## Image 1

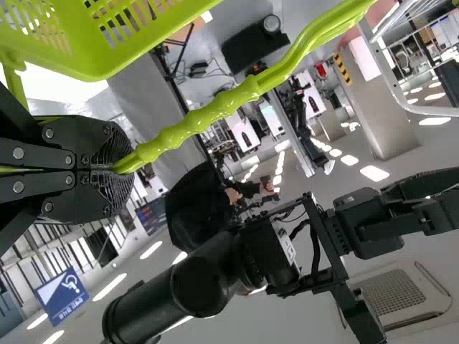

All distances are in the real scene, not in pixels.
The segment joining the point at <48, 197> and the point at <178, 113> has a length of 161.1 centimeters.
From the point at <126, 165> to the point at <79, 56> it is 20.6 centimeters.
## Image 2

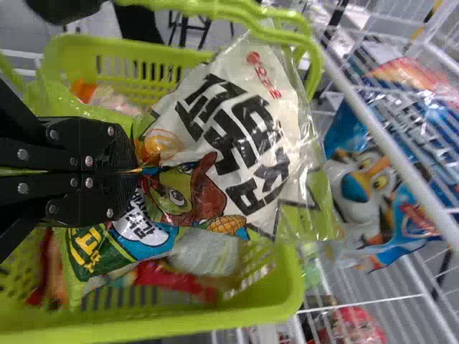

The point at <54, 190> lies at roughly 10.8 centimeters from the camera.
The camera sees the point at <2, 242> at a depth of 9.3 centimeters.
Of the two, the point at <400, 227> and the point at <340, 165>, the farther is the point at <340, 165>.
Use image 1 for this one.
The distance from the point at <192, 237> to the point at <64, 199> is 161.2 centimeters.
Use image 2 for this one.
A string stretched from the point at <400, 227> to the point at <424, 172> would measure 8.0 centimeters.
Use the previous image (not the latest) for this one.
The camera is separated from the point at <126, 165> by 20.8 centimeters.
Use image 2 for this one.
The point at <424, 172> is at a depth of 36.3 centimeters.
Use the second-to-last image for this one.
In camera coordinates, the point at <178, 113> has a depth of 171.3 centimeters.
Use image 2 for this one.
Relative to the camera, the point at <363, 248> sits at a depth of 42.7 centimeters.
